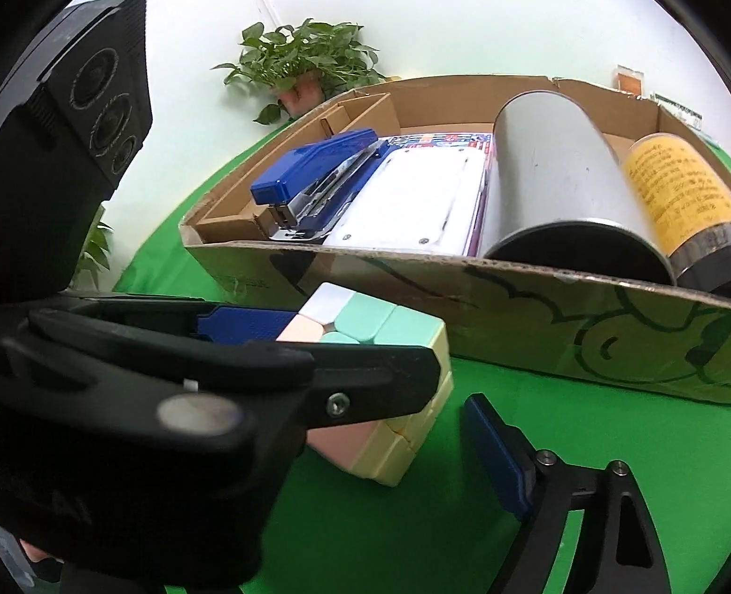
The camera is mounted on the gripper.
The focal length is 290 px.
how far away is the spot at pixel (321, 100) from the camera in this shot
~734 mm

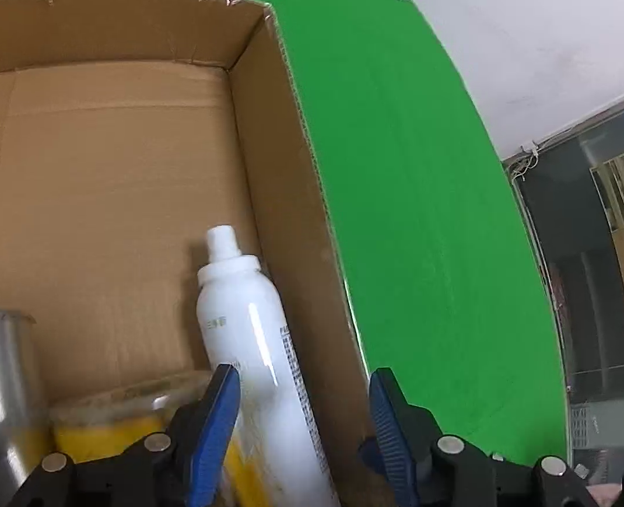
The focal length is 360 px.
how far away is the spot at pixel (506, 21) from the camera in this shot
~841 mm

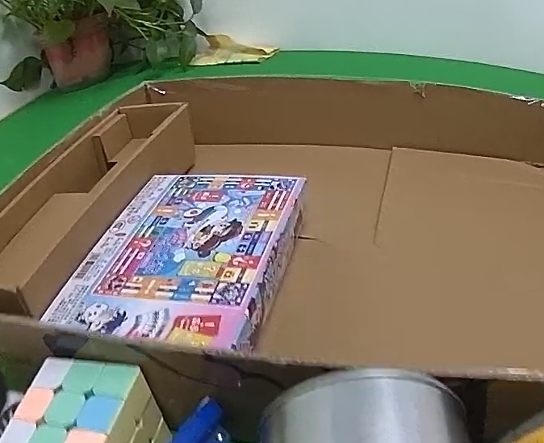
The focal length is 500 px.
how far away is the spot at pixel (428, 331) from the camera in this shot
~275 mm

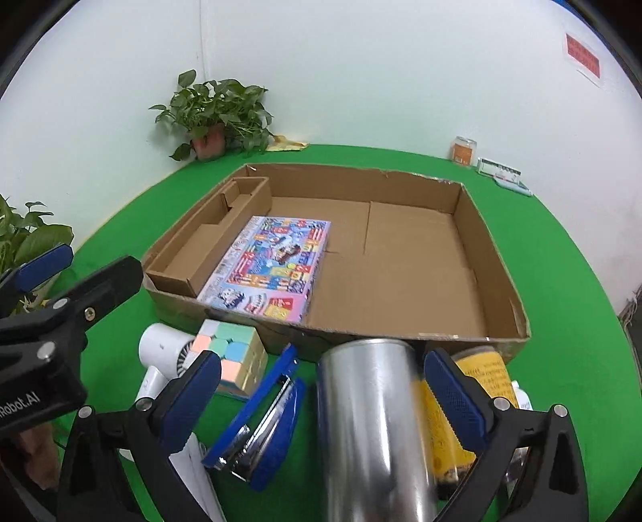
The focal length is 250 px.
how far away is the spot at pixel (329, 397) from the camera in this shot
~159 mm

